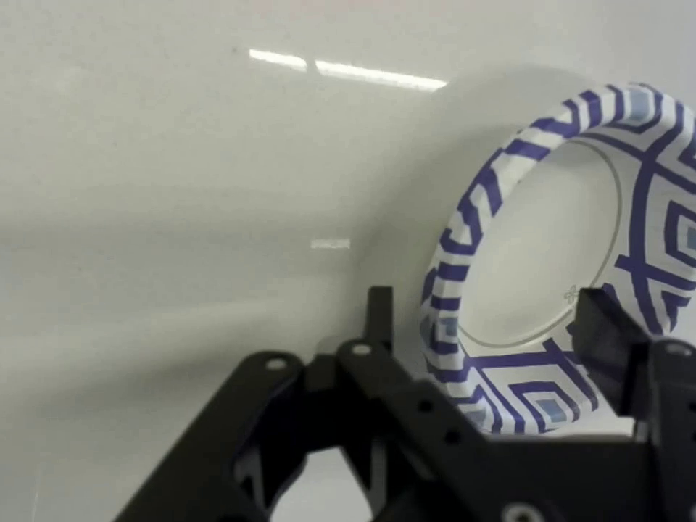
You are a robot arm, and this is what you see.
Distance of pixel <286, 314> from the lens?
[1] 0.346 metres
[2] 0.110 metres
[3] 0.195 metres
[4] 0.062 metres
3
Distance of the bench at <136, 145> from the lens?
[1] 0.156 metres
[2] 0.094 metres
1
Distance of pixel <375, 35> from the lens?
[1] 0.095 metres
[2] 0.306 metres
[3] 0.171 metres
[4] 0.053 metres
3
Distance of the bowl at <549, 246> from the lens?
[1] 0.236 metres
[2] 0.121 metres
1
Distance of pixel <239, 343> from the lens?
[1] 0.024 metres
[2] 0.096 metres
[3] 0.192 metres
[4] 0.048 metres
3
